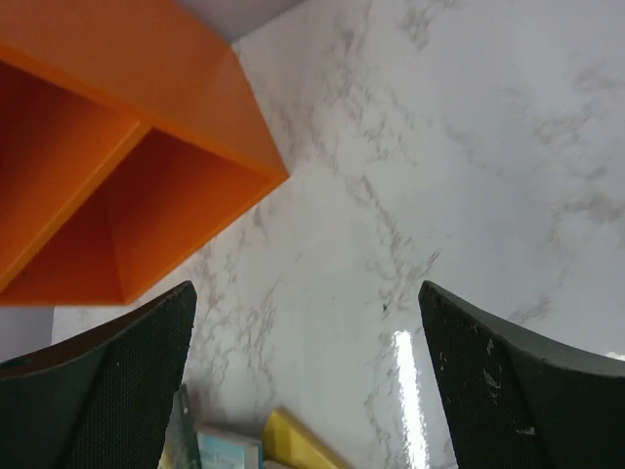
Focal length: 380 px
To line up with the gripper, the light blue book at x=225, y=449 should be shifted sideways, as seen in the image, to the right.
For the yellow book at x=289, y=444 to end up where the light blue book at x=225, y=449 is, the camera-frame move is 0.06 m to the left, 0.00 m down and 0.01 m back.
